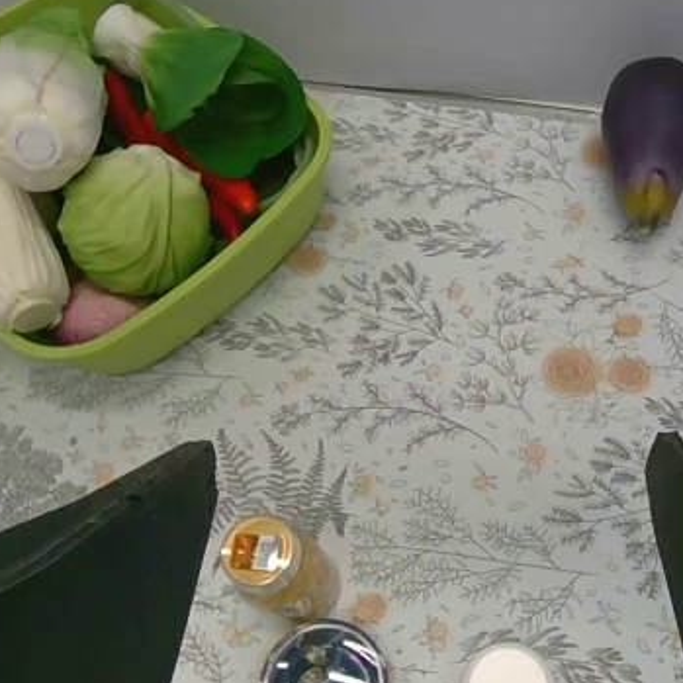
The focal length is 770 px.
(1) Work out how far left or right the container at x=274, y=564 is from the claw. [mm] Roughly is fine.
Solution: Estimate: 84 mm to the left.
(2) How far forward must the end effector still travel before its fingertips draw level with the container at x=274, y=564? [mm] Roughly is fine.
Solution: That'd be 92 mm.
